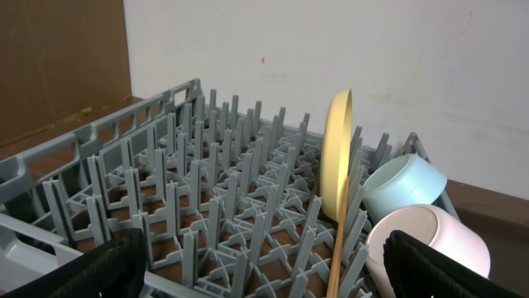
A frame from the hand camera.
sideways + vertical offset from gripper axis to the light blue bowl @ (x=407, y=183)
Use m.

right 0.178, then down 0.115

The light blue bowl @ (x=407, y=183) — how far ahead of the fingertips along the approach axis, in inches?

8.4

